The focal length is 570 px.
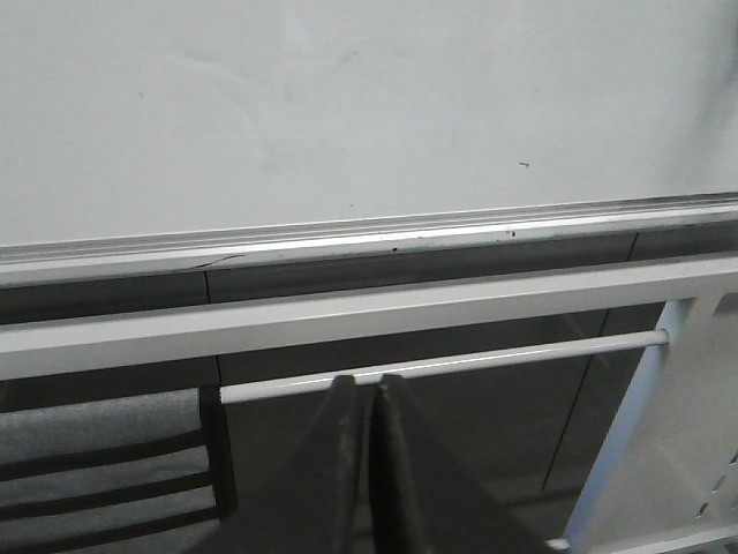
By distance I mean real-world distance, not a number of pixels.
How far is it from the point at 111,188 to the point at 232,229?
0.053m

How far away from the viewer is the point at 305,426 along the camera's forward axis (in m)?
0.372

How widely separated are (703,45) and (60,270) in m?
0.303

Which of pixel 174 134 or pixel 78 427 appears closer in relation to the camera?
pixel 174 134

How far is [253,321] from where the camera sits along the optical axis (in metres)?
0.293

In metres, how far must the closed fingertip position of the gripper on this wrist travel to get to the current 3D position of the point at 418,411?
0.023

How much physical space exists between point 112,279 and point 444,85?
174 mm

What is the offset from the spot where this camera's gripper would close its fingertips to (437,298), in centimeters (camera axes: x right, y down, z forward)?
(3.8, -0.8, 19.9)

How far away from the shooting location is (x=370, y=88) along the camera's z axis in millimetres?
238

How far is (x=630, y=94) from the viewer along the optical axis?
0.267 meters

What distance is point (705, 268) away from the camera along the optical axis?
35.1 cm

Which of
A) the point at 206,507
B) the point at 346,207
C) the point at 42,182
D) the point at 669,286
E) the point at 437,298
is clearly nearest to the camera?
the point at 42,182

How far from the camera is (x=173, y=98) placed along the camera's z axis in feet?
0.730

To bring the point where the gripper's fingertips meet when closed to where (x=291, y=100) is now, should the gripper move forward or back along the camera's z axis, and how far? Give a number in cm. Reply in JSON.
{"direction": "forward", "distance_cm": 11.7}

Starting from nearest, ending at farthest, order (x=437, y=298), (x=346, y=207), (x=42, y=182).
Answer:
(x=42, y=182) → (x=346, y=207) → (x=437, y=298)

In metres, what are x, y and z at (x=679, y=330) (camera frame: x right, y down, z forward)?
(0.204, 0.051, 0.379)

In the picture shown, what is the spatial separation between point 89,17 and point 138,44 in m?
0.017

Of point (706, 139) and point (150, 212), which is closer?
point (150, 212)

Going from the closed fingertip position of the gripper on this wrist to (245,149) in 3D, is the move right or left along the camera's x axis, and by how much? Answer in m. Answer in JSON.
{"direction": "left", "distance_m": 0.053}

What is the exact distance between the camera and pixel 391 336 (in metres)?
0.332

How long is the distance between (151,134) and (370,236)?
0.108m

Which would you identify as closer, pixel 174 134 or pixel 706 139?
pixel 174 134

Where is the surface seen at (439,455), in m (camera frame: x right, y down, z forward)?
(0.010, 0.029, 0.083)

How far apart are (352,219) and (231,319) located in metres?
0.082

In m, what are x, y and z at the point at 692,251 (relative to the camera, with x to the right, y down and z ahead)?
(0.197, -0.002, 0.351)

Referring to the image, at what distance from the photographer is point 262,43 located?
0.218 meters

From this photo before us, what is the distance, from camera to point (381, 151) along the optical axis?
0.256 m
